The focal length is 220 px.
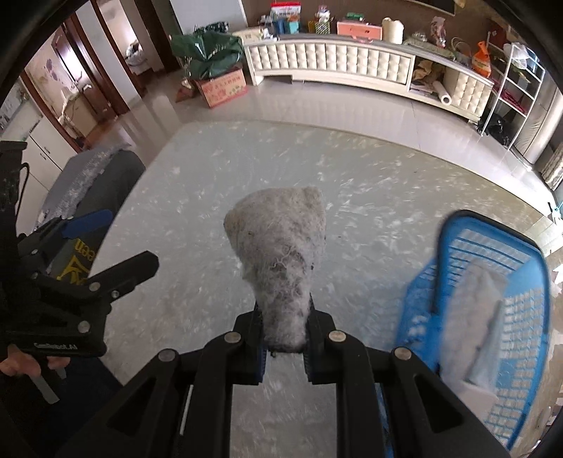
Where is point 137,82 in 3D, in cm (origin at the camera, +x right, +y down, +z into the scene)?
(-193.4, -212.8, 182.6)

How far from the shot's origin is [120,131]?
1.566 meters

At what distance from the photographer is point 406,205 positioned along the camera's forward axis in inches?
10.84

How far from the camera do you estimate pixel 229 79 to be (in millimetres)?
1118

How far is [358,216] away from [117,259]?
41.7 cm

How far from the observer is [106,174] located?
0.501 metres

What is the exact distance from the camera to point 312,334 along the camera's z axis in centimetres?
8.1

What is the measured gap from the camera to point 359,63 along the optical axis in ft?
3.083

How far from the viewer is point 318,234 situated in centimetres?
10.0

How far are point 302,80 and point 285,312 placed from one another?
1.667 m

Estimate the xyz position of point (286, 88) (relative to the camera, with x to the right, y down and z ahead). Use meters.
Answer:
(0.041, -1.052, 1.221)

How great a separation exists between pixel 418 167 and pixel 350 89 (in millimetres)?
1240

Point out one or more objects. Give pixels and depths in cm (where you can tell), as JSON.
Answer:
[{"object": "blue slatted plastic basket", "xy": [521, 317]}, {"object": "pale marbled worktop", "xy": [196, 218], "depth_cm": 31.9}]

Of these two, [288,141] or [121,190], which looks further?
[121,190]

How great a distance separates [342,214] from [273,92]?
1346mm

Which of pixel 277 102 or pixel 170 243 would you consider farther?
pixel 277 102

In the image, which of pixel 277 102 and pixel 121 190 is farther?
pixel 277 102

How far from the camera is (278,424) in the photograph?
182 mm
